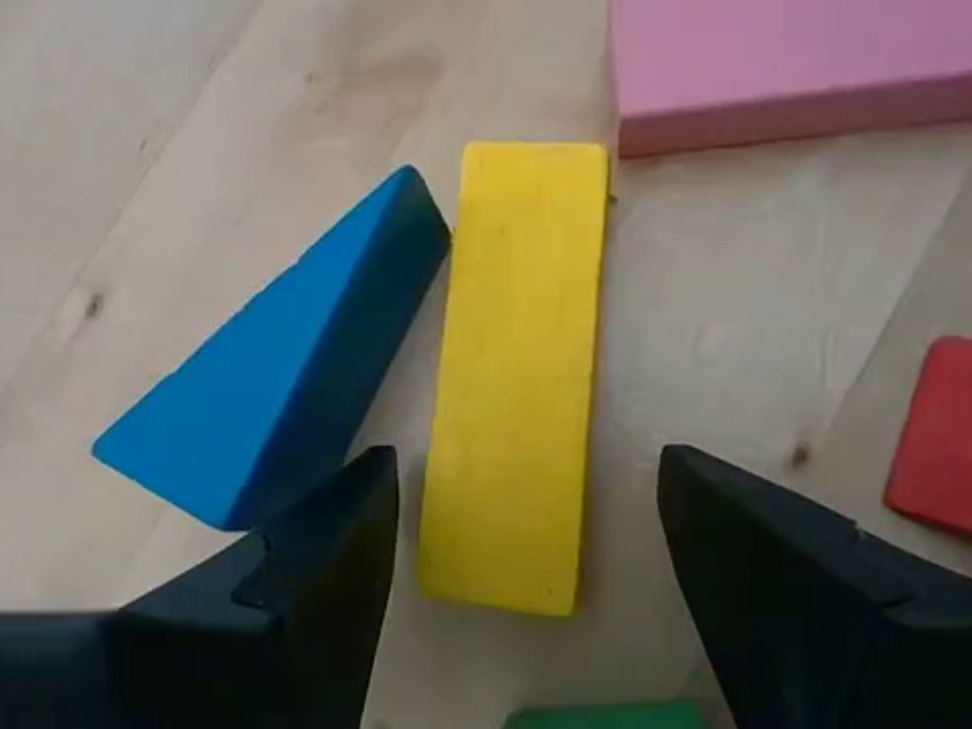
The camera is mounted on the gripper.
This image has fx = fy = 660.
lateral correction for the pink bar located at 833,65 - right
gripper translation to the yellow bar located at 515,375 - left: 2 mm; up: 19 mm; forward: 1 mm
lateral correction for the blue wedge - left
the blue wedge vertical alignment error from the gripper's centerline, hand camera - up: 21 mm
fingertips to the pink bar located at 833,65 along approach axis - 19 mm
